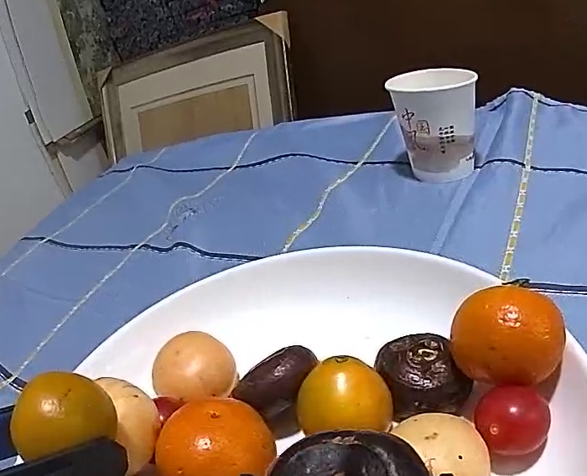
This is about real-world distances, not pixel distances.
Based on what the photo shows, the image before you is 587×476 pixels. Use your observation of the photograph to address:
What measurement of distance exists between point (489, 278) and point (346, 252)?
80mm

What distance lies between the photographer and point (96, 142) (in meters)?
1.627

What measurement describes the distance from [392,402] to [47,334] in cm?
29.4

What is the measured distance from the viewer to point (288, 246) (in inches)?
14.98

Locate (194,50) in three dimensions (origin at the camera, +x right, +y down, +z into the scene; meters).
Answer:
(-0.288, -0.547, 1.405)

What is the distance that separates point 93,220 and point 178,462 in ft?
1.408

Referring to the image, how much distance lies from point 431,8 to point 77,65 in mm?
1086

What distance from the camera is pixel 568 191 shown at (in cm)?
35.5

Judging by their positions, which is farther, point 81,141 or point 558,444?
point 81,141

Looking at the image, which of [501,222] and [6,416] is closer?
[6,416]

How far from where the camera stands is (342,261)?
27.8 cm

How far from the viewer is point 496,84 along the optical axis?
1127mm

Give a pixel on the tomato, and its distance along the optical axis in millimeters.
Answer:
(61, 416), 143 millimeters

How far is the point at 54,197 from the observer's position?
1.496 meters

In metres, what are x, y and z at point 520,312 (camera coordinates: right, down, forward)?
(0.083, 0.025, 0.176)

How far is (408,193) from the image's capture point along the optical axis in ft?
1.348

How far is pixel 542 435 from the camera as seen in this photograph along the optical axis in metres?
0.162

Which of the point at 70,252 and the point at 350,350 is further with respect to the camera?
the point at 70,252
